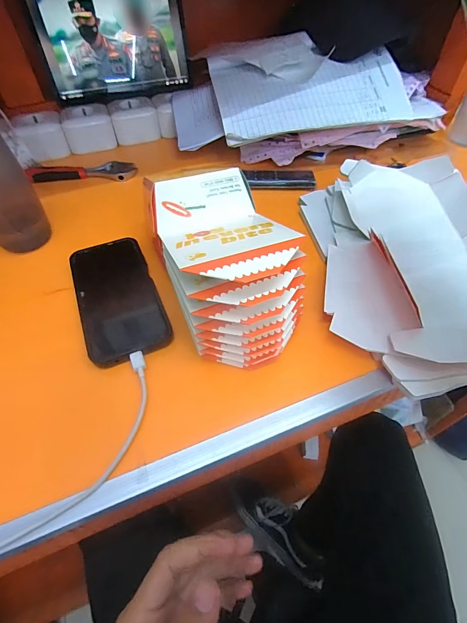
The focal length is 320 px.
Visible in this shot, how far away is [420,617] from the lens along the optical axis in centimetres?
39.9

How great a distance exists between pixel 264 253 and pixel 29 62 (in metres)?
0.576

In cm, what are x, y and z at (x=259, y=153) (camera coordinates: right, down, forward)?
(4.3, -25.9, 52.6)

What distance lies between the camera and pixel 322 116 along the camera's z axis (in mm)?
484

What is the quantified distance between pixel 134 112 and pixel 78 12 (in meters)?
0.153

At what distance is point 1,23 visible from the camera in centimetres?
47.8

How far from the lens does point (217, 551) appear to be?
8.42 inches

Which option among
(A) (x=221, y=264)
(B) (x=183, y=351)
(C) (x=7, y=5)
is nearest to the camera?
(A) (x=221, y=264)

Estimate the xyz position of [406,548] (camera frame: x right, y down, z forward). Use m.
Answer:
(0.234, 0.320, 0.434)

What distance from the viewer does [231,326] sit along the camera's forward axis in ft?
0.883

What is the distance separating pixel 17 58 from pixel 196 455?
655mm

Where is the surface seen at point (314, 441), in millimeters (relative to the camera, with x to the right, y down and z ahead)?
(228, 365, 905)

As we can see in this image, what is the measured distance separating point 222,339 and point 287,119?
0.382m

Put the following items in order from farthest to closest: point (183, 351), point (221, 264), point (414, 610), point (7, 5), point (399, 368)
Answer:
point (7, 5) → point (414, 610) → point (183, 351) → point (399, 368) → point (221, 264)

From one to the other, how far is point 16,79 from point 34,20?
0.295 feet

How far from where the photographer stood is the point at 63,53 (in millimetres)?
529

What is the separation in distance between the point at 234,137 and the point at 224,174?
18.5cm

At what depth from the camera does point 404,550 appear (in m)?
0.434

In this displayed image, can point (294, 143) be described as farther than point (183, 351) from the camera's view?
Yes

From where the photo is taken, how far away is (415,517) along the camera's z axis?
1.459 ft

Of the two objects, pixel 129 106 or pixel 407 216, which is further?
pixel 129 106

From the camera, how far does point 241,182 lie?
33.8 centimetres

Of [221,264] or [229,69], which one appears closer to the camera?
[221,264]
